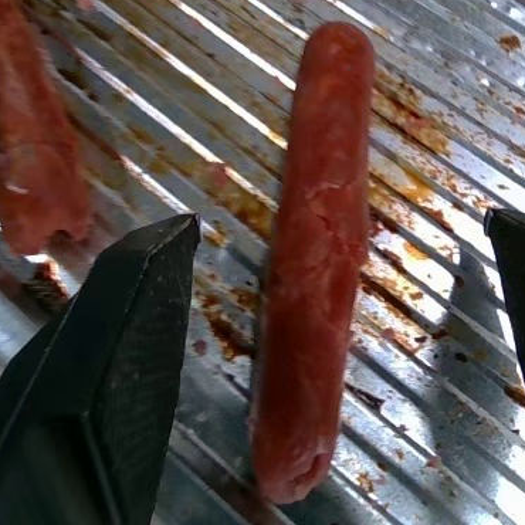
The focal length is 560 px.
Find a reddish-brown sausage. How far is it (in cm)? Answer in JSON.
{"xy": [319, 244], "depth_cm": 10.4}
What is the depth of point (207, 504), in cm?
9.8
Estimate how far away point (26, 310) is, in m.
0.106
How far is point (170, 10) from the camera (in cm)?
13.5
